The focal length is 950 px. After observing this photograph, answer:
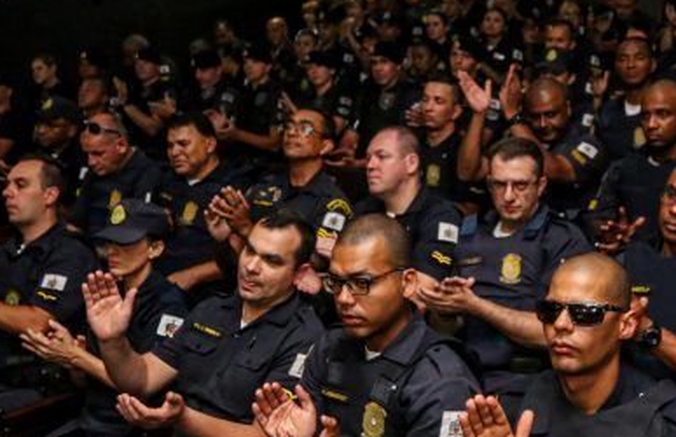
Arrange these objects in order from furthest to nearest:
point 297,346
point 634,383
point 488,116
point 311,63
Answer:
1. point 311,63
2. point 488,116
3. point 297,346
4. point 634,383

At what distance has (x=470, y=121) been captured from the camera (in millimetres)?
4692

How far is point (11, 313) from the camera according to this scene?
3.46 meters

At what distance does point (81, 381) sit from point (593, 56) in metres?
3.91

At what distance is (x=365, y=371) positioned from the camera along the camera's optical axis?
2.29 metres

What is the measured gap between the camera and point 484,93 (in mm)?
4302

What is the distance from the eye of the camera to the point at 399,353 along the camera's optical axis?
2.25 m

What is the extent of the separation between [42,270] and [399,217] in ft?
4.34

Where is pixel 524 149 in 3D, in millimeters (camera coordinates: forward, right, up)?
(3206, 643, 238)

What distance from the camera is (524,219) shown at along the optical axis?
3229mm

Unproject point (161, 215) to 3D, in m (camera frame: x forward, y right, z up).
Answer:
(3.48, -0.62, 0.01)

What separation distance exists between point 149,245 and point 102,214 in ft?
5.09

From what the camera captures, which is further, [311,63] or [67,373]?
[311,63]

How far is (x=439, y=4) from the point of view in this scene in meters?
8.73

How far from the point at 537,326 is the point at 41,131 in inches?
147

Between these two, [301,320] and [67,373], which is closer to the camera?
[301,320]

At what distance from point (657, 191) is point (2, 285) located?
2521mm

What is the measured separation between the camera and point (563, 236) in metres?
3.19

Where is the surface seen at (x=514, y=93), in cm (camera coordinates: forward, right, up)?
(483, 91, 65)

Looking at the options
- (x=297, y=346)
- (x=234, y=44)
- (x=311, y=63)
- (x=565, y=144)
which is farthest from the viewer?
(x=234, y=44)

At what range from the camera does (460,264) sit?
3327mm

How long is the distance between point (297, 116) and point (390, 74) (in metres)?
2.17
